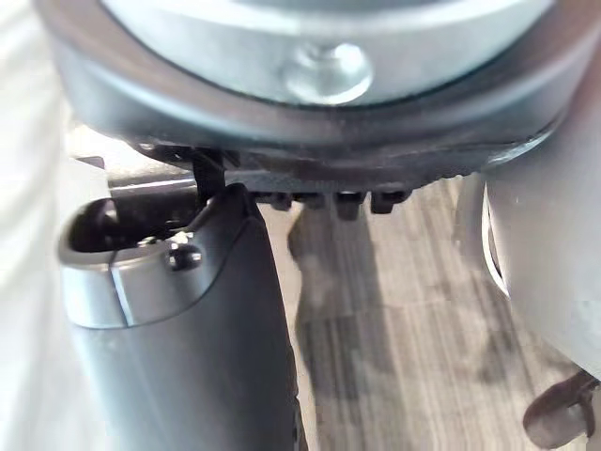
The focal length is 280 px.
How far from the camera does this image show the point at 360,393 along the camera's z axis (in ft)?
1.817

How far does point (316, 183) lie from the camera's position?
7.9 centimetres

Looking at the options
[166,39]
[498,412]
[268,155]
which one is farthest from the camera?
[498,412]

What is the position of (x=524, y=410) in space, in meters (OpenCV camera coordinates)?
(0.385, 0.319, 0.495)

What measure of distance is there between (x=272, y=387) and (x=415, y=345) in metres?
0.563

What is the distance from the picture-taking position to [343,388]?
560 millimetres

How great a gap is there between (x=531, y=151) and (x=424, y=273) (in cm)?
54.3

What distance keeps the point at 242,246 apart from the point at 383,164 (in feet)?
0.121

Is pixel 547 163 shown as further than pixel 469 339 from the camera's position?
No

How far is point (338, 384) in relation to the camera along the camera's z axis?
0.563 m

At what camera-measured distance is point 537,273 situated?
0.088 meters

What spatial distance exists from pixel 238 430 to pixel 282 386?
0.68 inches

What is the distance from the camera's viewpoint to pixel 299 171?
0.231 ft

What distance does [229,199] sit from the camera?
0.061m

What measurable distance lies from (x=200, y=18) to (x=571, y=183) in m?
0.099

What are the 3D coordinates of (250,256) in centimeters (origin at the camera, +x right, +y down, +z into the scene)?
(-1.3, 0.6, 6.3)

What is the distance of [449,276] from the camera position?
1.874 ft

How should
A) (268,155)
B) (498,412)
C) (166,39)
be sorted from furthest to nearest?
(498,412), (268,155), (166,39)

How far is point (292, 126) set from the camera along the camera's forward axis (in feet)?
0.158

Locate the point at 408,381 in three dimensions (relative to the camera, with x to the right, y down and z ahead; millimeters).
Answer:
(195, 291, 544)

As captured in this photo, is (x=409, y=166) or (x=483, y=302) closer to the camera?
(x=409, y=166)

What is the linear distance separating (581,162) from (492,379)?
0.591 meters

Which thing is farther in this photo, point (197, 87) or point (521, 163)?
point (521, 163)
